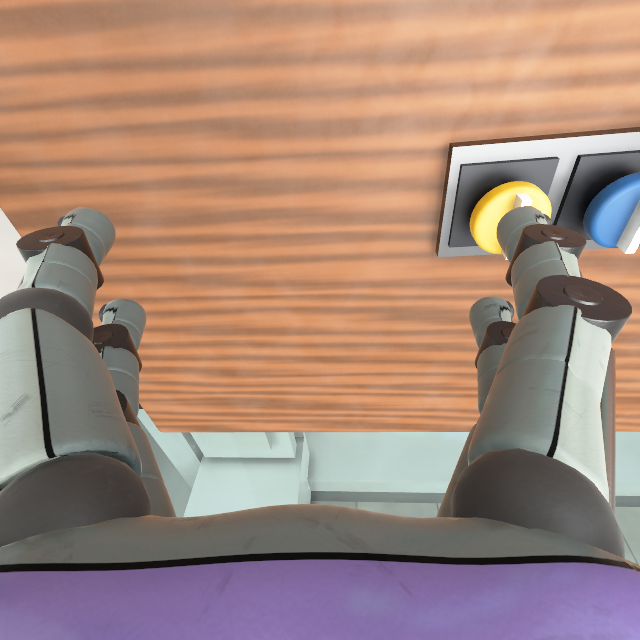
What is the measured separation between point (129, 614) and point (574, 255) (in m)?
0.115

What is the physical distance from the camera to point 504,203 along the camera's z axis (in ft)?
0.794

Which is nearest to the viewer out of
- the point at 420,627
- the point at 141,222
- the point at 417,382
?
the point at 420,627

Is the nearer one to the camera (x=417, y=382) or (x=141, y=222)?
(x=141, y=222)

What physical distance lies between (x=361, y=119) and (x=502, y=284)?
20.0 cm

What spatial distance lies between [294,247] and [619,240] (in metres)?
0.248

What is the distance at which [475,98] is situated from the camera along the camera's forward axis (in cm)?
24.1

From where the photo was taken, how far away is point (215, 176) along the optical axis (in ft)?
0.938

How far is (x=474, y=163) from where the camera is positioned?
0.843ft

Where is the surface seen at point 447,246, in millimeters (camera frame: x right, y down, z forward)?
(109, -63, 303)

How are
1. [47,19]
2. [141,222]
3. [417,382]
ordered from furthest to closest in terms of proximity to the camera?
[417,382]
[141,222]
[47,19]

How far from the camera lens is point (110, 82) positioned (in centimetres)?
24.7

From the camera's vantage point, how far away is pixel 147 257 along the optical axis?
34.1 cm

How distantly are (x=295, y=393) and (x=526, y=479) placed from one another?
436mm

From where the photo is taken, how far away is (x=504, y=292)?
0.344 m

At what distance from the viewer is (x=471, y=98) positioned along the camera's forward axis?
0.792 ft

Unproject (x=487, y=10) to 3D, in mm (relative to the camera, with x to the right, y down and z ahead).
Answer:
(100, -185, 212)

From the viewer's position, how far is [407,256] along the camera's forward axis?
0.324 metres

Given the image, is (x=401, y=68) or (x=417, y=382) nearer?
(x=401, y=68)

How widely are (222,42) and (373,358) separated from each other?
0.318m

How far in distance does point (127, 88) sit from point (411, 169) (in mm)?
212

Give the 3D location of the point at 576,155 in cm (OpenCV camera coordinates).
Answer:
(18.1, -11.6, 25.1)

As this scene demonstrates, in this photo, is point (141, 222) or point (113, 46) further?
point (141, 222)
